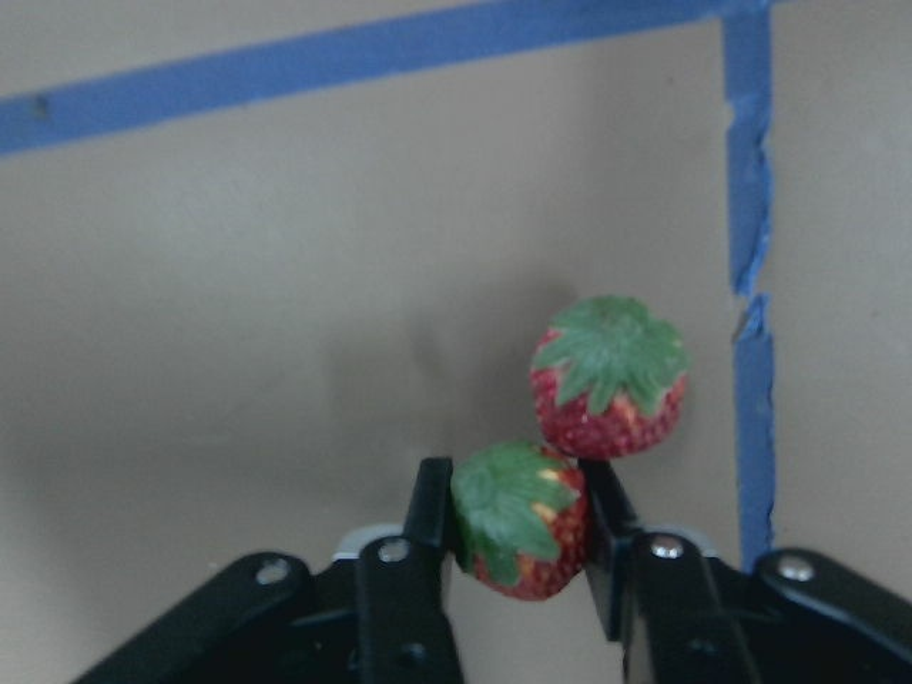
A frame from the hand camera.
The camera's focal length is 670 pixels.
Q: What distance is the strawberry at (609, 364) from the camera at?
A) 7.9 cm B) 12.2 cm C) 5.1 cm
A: B
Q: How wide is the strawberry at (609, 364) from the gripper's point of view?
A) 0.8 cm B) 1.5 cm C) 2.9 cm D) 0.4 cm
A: C
